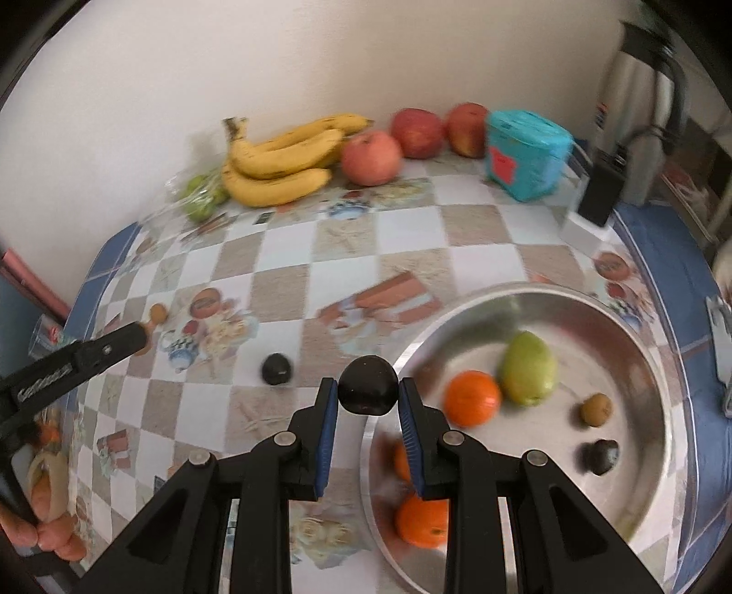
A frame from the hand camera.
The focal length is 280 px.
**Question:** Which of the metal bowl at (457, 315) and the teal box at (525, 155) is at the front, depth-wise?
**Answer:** the metal bowl

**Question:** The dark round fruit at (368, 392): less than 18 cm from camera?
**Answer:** yes

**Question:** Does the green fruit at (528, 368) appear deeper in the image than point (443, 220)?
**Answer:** no

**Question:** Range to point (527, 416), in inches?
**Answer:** ~6.4 in

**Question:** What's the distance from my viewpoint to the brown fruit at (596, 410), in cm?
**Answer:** ~13.2 cm

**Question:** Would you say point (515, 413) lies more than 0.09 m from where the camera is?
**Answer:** yes

